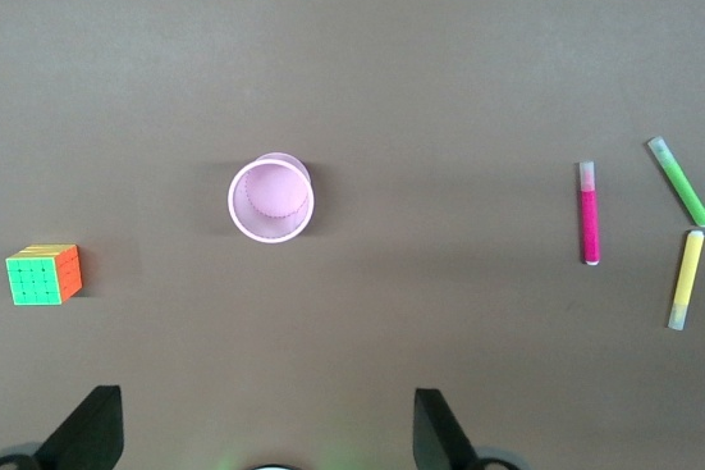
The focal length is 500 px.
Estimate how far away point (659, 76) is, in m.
0.57
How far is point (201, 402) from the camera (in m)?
0.69
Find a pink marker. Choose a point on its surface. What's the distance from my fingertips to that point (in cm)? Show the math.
Where the fingertips would meet: at (268, 419), depth: about 16.4 cm
Pink marker: at (586, 168), depth: about 59.5 cm
Forward = object depth - fingertip depth = 59.5 - 16.4 = 43.1 cm
Right of the fingertips: about 35.7 cm
Down from the fingertips: about -13.9 cm
Straight-line distance = sqrt(forward^2 + right^2 + down^2) = sqrt(43.1^2 + 35.7^2 + (-13.9)^2) = 57.7 cm
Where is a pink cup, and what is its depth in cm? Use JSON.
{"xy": [271, 201], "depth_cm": 61.3}
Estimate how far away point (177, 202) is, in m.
0.63
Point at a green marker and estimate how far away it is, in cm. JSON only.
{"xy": [658, 144], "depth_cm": 58.5}
